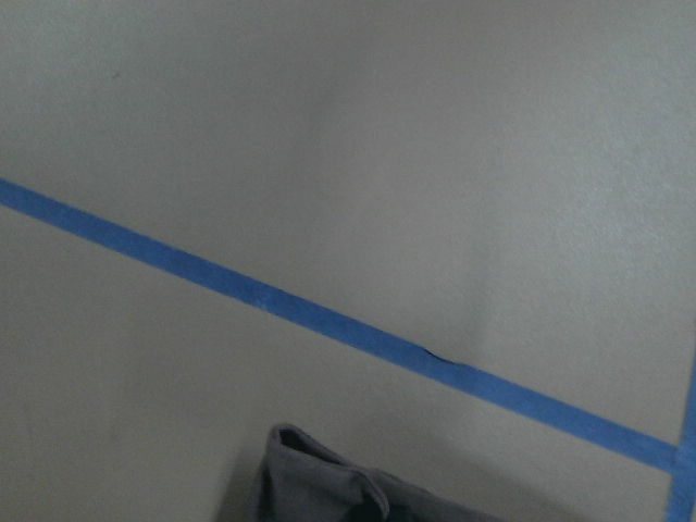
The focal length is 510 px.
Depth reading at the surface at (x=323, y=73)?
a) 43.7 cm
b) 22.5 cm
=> b)
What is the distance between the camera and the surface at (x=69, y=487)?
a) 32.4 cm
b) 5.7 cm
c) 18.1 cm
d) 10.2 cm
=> c)
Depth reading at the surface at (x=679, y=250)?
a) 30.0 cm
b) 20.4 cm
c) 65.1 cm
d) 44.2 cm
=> b)
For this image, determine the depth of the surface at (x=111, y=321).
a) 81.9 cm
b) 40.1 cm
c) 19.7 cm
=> c)
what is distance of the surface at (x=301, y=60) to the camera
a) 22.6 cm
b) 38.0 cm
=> a)
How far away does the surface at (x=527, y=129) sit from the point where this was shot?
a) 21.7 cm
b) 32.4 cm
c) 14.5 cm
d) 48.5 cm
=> a)
